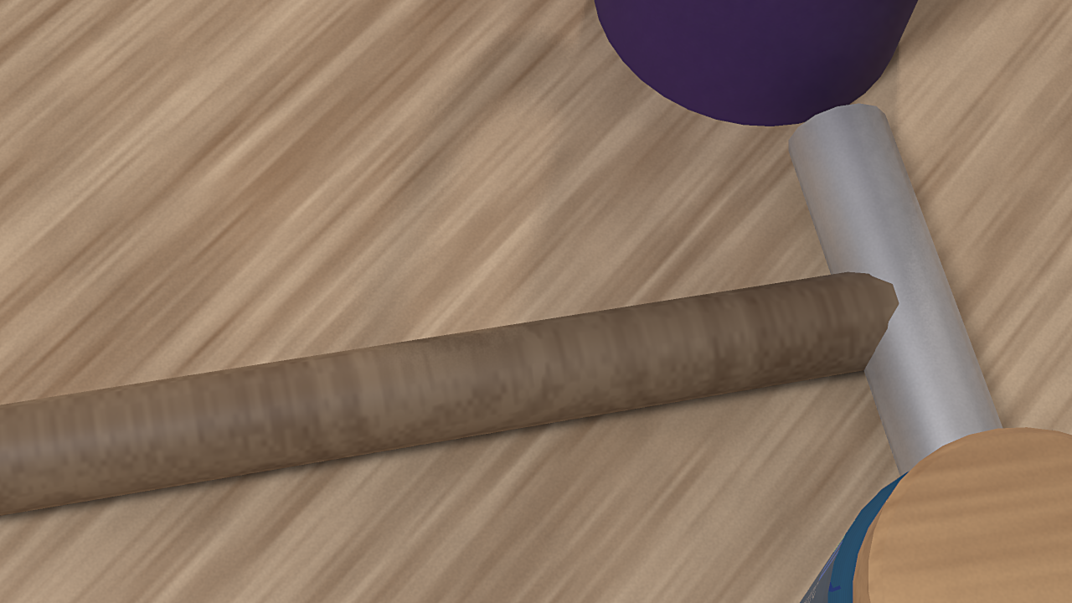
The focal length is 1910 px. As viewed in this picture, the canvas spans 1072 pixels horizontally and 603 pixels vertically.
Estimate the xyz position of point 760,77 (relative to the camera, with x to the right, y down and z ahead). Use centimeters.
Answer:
(5.9, -5.9, 50.1)

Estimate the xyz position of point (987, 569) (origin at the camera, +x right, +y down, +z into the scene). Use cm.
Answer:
(7.9, 4.7, 33.6)

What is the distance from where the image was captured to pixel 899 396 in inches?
18.20

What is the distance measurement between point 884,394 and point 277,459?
5.80 inches

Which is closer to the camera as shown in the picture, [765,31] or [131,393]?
[131,393]

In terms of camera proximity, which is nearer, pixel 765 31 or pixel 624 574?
pixel 624 574

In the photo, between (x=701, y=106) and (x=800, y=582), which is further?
(x=701, y=106)

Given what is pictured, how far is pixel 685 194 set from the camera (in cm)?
50.8

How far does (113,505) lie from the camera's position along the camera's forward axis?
44.9 cm

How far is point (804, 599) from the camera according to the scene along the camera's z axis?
38.4 cm

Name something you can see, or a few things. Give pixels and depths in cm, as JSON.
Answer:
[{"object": "hammer", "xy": [558, 360], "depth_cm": 45.2}]

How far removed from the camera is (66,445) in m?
0.43

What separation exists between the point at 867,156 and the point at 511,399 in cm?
11.5

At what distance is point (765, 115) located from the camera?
517 millimetres

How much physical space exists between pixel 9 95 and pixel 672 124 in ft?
0.58

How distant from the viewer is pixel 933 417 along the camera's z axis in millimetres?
456

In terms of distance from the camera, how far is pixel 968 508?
34.2 centimetres

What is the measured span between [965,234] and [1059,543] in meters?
0.18
